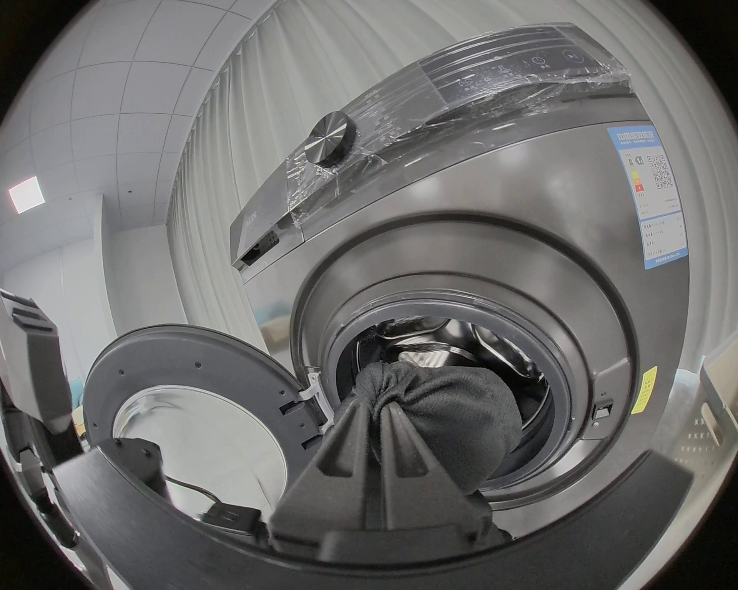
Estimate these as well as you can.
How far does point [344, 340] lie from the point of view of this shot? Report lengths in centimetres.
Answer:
24.6 cm.
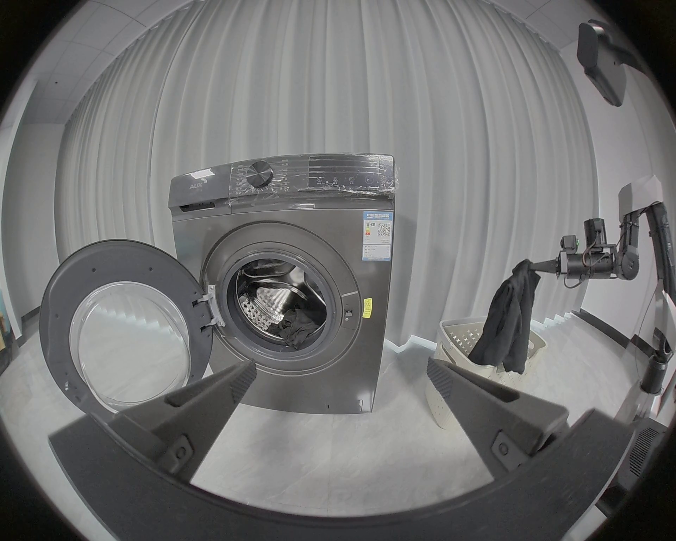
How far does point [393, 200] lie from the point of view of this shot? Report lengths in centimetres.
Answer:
37.9 cm.
